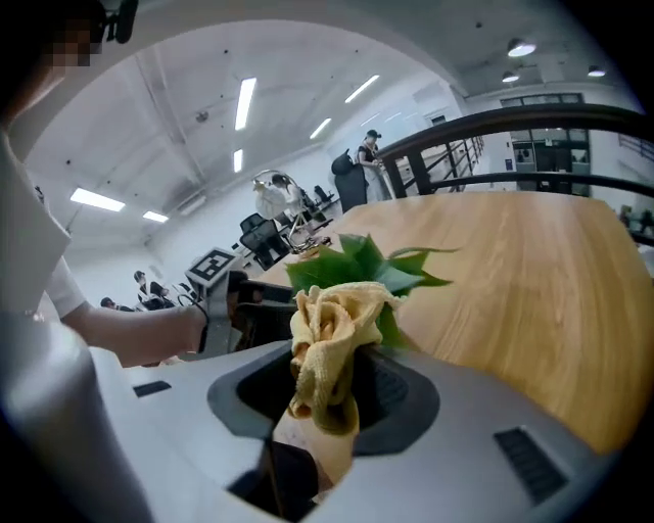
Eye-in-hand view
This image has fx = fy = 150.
How far from the camera would you say the leaves located at (358, 263) is in metres? Digits only. 0.18
What is the depth separation between the spot at (442, 329) and the spot at (270, 206), the farther of the two in metres? Digits only. 0.38
What's the z-distance of the spot at (188, 254) from the camera in metres? Digits only. 4.13
If I'm looking through this camera, how far away is the spot at (292, 167) in metres? Digits only. 5.15
